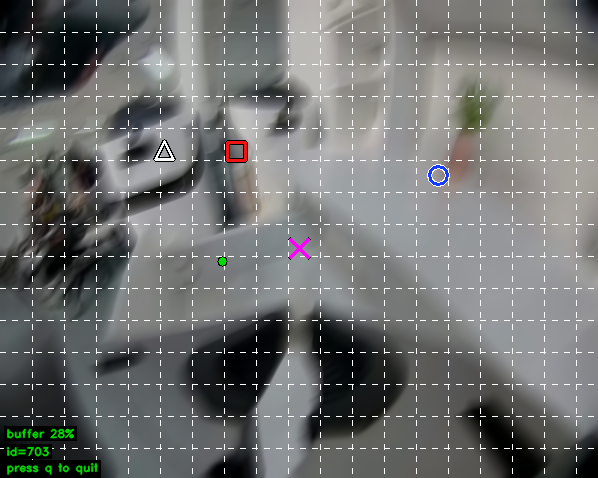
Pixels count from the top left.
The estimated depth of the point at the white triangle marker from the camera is 59.6 cm.
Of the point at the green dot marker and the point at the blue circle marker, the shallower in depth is the point at the green dot marker.
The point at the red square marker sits 86.7 cm from the camera.
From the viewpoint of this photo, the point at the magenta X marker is 30.6 cm away.
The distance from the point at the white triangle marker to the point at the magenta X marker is 84.4 cm.
